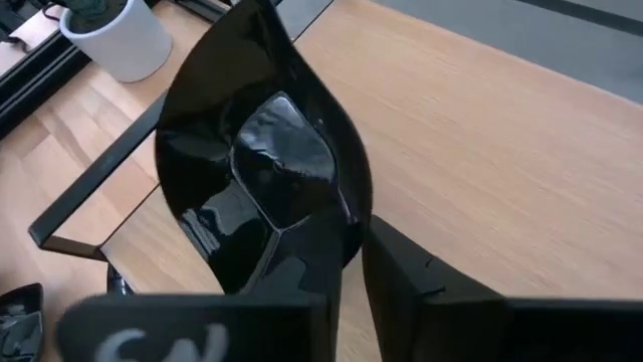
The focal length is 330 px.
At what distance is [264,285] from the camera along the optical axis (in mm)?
63

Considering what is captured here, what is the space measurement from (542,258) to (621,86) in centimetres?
160.0

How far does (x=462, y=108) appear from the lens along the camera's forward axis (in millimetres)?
155

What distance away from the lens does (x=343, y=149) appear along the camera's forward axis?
0.11 metres

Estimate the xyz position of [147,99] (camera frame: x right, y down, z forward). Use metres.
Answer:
(-0.218, -0.103, 0.411)

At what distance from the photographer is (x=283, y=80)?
0.11 metres

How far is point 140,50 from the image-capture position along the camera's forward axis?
0.40 m

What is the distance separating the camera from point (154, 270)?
6.08 inches

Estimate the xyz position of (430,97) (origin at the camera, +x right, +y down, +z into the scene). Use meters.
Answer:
(0.055, -0.042, 0.162)

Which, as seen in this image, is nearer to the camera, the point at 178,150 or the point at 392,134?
the point at 178,150

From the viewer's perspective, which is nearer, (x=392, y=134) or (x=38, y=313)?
(x=392, y=134)

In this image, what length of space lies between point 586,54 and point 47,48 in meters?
1.75

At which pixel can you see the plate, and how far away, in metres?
(263, 181), 0.119 metres

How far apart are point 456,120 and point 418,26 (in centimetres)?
6.2

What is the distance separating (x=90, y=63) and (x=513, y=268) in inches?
22.20

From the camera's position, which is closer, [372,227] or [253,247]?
[372,227]

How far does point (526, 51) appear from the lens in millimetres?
1392

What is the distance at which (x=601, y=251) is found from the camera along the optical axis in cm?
11.9
